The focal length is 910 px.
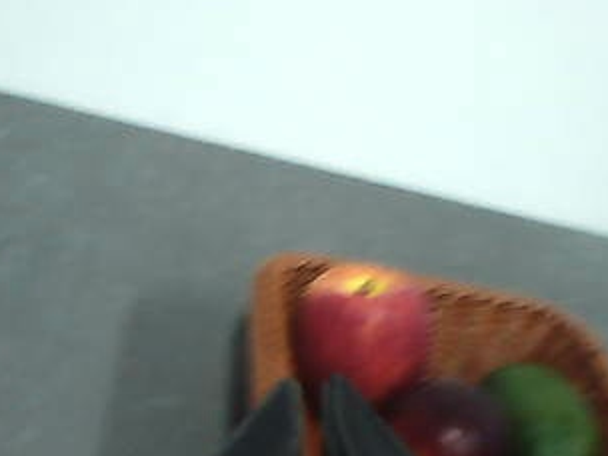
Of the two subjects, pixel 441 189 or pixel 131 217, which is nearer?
pixel 131 217

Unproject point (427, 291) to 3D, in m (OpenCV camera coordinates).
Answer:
(0.067, 0.034, 0.498)

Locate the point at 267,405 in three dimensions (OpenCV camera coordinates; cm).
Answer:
(-0.5, 2.2, 11.5)

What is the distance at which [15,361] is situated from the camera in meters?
0.45

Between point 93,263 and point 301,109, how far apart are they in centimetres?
27.8

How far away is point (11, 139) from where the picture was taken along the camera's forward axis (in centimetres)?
67.6

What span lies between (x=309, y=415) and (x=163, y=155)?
0.33 meters

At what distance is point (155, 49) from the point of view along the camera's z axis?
2.406ft

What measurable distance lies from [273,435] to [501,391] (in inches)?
13.96

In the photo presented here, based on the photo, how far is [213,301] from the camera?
1.797ft

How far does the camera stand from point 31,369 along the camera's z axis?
44.8 cm

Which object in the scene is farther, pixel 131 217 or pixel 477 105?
pixel 477 105

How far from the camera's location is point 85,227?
58.6cm

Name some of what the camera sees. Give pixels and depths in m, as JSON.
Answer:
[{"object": "green fruit", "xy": [549, 437], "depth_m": 0.416}, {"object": "dark purple fruit", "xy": [453, 437], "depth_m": 0.386}]

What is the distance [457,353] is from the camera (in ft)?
1.68

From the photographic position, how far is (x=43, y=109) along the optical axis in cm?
74.3

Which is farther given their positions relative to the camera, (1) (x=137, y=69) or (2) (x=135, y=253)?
(1) (x=137, y=69)

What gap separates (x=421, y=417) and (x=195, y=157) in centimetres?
39.8
